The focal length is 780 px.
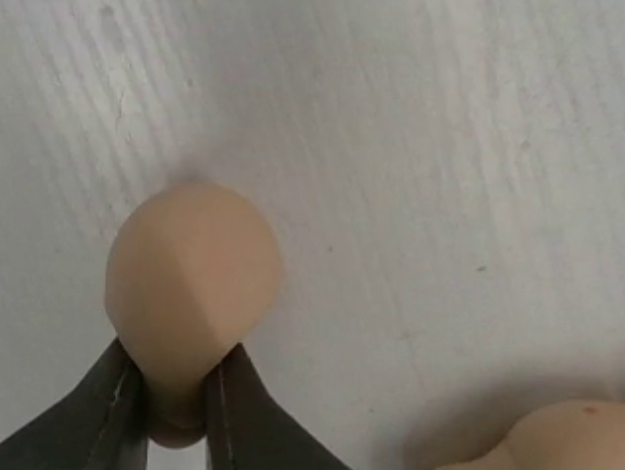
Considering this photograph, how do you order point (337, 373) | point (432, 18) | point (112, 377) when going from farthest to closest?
point (337, 373)
point (432, 18)
point (112, 377)

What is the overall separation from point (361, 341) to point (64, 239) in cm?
6.7

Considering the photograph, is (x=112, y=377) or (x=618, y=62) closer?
(x=112, y=377)

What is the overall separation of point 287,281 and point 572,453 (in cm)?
6.4

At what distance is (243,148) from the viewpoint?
154 mm

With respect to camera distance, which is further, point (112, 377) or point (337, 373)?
point (337, 373)

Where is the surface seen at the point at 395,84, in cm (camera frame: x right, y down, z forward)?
(1.5, -2.8, 15.1)

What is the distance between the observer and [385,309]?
6.56 inches

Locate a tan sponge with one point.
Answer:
(194,275)

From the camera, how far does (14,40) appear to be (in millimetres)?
146

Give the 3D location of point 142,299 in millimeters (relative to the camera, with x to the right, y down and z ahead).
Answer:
(-27, 10, 122)

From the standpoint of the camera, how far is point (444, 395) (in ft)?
0.57

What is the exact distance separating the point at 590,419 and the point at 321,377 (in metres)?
0.05

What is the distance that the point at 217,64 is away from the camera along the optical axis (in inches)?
5.86

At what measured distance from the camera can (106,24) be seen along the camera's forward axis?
146 mm

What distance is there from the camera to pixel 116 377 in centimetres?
11.1

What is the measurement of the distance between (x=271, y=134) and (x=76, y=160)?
0.131ft

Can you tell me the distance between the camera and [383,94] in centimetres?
15.1
